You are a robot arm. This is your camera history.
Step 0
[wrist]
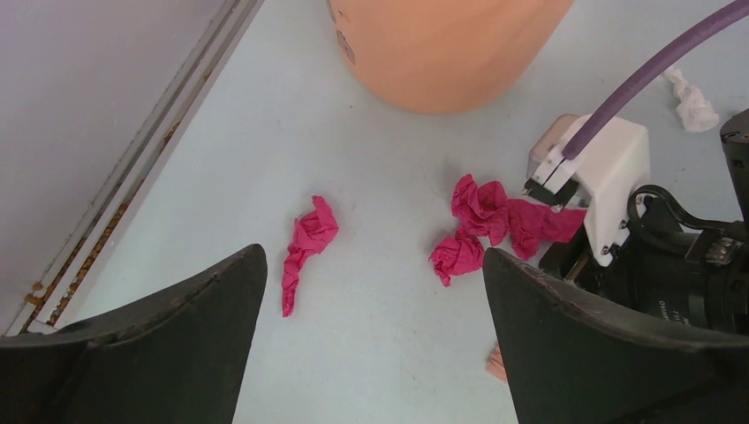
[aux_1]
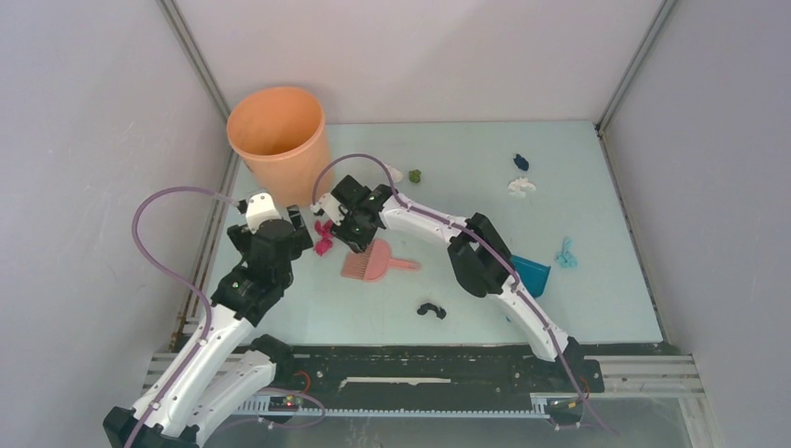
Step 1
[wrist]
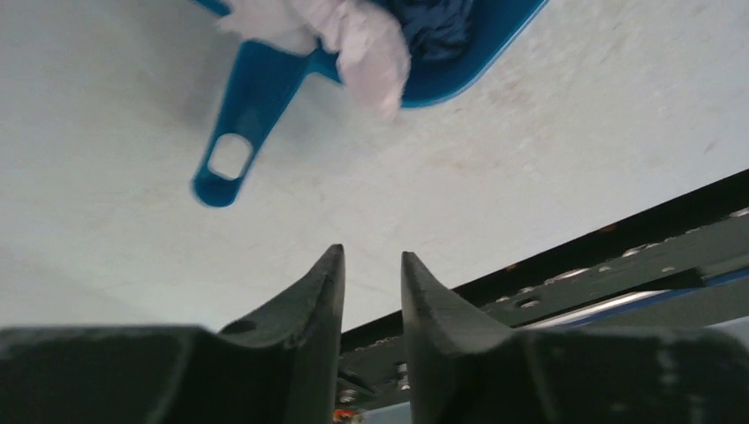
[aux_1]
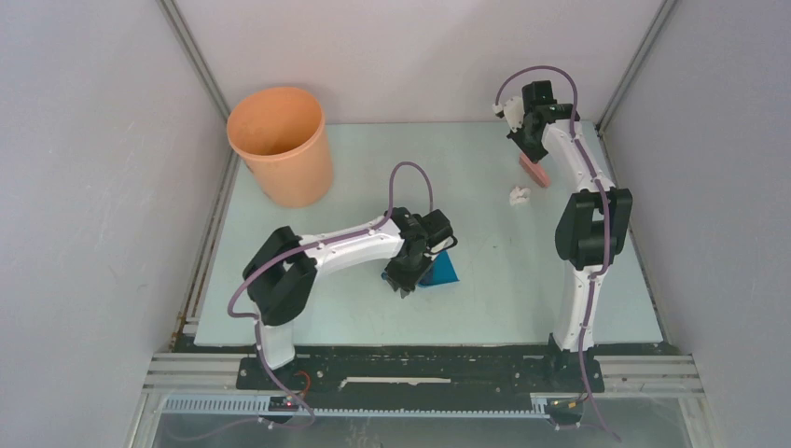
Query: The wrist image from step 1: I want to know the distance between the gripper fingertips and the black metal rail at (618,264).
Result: approximately 0.166 m
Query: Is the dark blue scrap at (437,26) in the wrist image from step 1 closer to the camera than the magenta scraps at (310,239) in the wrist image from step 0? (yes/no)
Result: yes
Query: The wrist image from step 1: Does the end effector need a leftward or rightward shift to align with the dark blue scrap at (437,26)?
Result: right
